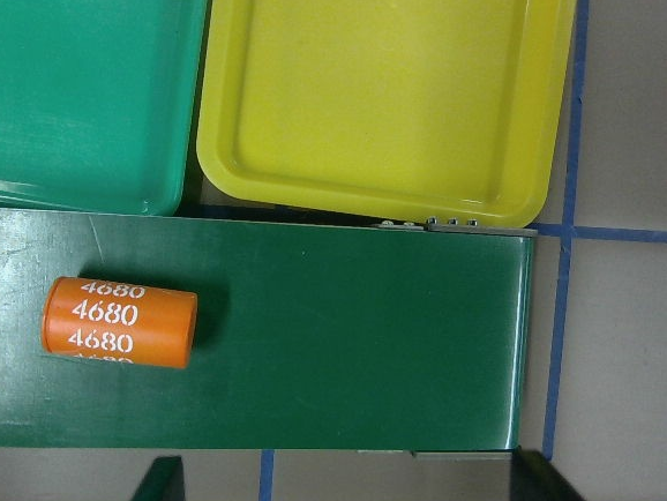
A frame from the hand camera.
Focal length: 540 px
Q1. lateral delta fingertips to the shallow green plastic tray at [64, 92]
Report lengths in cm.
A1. It's 18.6 cm to the left.

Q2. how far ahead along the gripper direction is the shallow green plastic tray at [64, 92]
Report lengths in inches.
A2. 9.7 in from the fingertips.

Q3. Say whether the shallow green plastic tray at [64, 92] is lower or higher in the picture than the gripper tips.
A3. The shallow green plastic tray at [64, 92] is higher in the picture.

